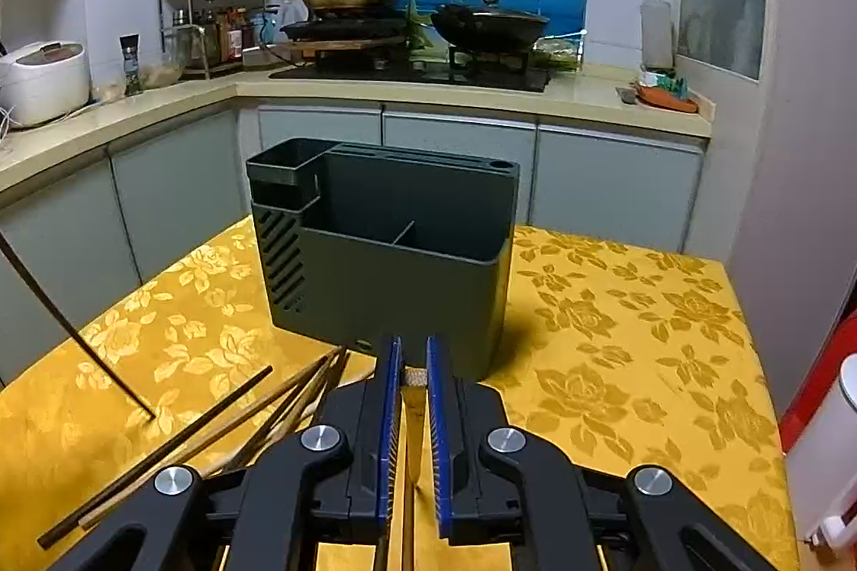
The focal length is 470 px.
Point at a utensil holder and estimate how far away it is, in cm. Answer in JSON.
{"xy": [394, 253], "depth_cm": 34.1}
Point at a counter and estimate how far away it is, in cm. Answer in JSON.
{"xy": [621, 105], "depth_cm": 95.6}
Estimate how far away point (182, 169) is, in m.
1.071
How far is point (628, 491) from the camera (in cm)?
6.3
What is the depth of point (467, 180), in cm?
34.4
